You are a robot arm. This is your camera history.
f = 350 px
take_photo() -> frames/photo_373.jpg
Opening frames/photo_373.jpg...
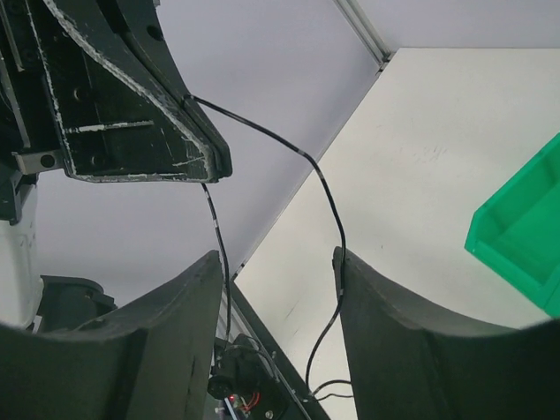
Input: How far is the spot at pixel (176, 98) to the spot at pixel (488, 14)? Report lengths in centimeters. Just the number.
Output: 67.0
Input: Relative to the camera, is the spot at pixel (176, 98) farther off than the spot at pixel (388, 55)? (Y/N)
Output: N.
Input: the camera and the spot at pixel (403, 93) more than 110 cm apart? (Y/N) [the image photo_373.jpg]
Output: N.
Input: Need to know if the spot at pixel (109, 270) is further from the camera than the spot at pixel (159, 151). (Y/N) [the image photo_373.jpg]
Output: Y.
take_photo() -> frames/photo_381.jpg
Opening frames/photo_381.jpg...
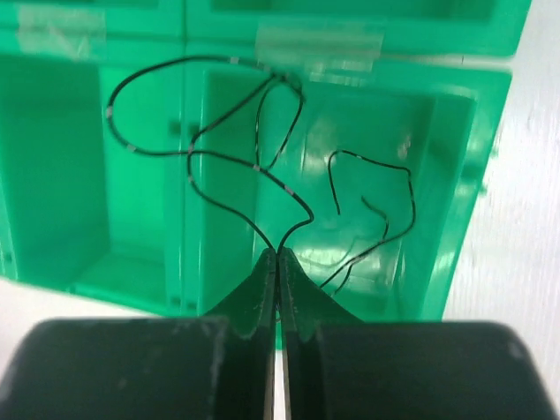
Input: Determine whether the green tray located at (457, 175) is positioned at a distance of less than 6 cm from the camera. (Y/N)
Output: N.
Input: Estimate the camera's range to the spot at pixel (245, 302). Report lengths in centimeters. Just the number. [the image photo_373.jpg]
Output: 79.1
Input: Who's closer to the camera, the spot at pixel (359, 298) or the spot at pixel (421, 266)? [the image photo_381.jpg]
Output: spot at pixel (421, 266)
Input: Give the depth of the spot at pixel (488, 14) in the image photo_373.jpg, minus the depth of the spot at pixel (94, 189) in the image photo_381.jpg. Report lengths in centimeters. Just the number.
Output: 34.0
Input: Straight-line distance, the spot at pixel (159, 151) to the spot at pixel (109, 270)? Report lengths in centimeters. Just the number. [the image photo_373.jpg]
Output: 73.3
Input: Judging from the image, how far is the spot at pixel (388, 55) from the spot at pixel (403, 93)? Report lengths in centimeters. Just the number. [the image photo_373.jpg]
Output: 18.5
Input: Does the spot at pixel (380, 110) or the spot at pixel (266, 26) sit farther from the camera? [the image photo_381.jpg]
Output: spot at pixel (380, 110)
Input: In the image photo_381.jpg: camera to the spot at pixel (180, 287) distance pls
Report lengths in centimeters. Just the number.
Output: 17.4
